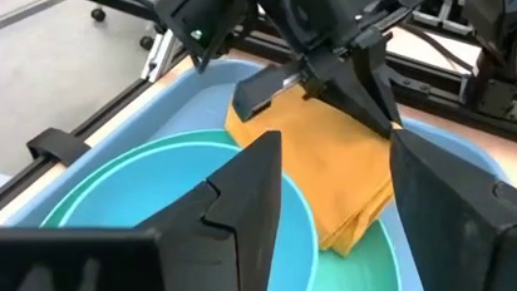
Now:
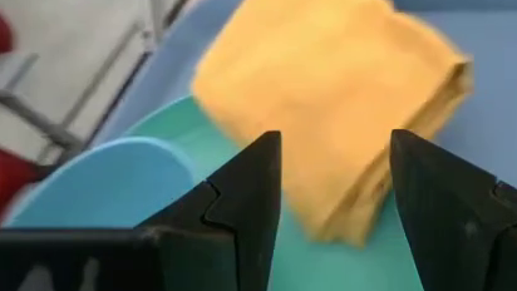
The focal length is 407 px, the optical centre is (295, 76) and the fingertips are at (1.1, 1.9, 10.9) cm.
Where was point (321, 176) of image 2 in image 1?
[331, 198]
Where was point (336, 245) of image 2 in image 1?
[329, 252]
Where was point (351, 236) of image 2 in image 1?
[344, 247]
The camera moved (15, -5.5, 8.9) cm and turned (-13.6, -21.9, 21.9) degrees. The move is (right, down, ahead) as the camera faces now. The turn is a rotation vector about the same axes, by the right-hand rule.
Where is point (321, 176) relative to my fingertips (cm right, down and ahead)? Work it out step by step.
In image 1: (331, 198)
Lens distortion: small
With the camera's turn undone = (331, 198) rotated by (13.6, 21.9, -21.9) degrees = (524, 53)
Parallax in x = 524 − 321 = 203 px
Pixels from centre = 524 − 295 = 229 px
Depth = (focal length × move right − pixels from centre × move ahead) / parallax = (407 × 15 − 229 × 8.9) / 203 = (6105 − 2038.1) / 203 = 4066.9 / 203 = 20.0 cm
Right of the camera = (x − centre x) × depth / focal length = (321 − 295) × 20.0 / 407 = 1.3 cm
Down from the camera = (y − centre y) × depth / focal length = (176 − 76) × 20.0 / 407 = 4.9 cm
Offset = (right, down, depth) − fingertips = (1.3, 4.9, 20.0) − (1.1, 1.9, 10.9) = (0.2, 3.0, 9.1) cm
Would closing now pinch that exact spot? no
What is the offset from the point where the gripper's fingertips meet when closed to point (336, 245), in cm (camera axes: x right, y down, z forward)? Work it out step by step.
In image 1: (329, 252)
Lens distortion: small
With the camera's turn undone = (329, 252) rotated by (13.6, 21.9, -21.9) degrees = (540, 106)
Parallax in x = 540 − 336 = 204 px
Pixels from centre = 540 − 295 = 245 px
Depth = (focal length × move right − pixels from centre × move ahead) / parallax = (407 × 15 − 245 × 8.9) / 204 = (6105 − 2180.5) / 204 = 3924.5 / 204 = 19.2 cm
Right of the camera = (x − centre x) × depth / focal length = (336 − 295) × 19.2 / 407 = 1.9 cm
Down from the camera = (y − centre y) × depth / focal length = (245 − 76) × 19.2 / 407 = 8.0 cm
Offset = (right, down, depth) − fingertips = (1.9, 8.0, 19.2) − (1.1, 1.9, 10.9) = (0.8, 6.1, 8.3) cm
Would closing now pinch that exact spot? no
